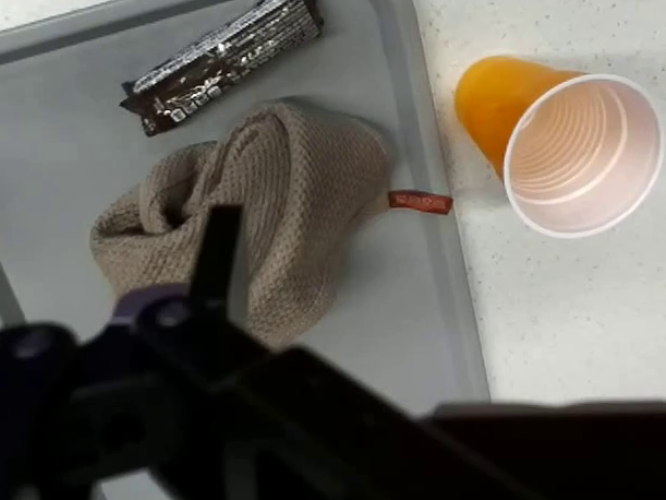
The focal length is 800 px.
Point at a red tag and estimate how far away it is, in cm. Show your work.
Location: (408, 199)
Opposite edges: (388, 196), (451, 206)
Apparent size = √((451 - 388)² + (206 - 196)²) = 64 px
True size ≈ 4.2 cm
Distance from the camera = focal length · true size / apparent size = 800 · 4.2 / 64 = 52.5 cm
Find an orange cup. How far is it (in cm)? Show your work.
Location: (562, 126)
Opposite edges: (469, 134), (659, 169)
Apparent size = √((659 - 469)² + (169 - 134)²) = 193 px
True size ≈ 10.5 cm
Distance from the camera = focal length · true size / apparent size = 800 · 10.5 / 193 = 43.5 cm
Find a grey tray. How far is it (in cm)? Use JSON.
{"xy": [25, 144], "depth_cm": 47.0}
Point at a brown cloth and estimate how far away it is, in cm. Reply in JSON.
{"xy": [297, 166], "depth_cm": 43.8}
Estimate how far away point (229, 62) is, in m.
0.453
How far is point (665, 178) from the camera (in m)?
0.577
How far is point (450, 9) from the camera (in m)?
0.500
